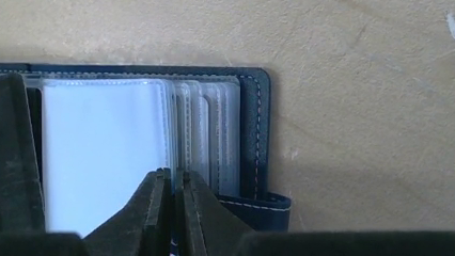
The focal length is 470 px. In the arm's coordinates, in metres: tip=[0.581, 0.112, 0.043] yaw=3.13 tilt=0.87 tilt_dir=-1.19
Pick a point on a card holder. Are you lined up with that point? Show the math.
Card holder: pixel (261, 208)
Where the gripper would land if lowered straight down: (202, 176)
Gap right in the image ≈ 0.023 m
Gap up in the image ≈ -0.008 m
Image right, in the arm's axes = (cos(yaw), sin(yaw)) = (cos(3.13), sin(3.13)) = (-1.000, 0.012)
Image up, in the arm's axes = (-sin(yaw), cos(yaw)) = (-0.012, -1.000)
Move = gap right × image right + gap up × image up = 0.023 × (-1.000, 0.012) + (-0.008) × (-0.012, -1.000) = (-0.023, 0.008) m
Goal = tip + move = (0.581, 0.112) + (-0.023, 0.008) = (0.558, 0.120) m
Length of the move = √((-0.023)² + 0.008²) = 0.024 m
Lined up (within 0.02 m)? 0.024 ≥ 0.02, so no
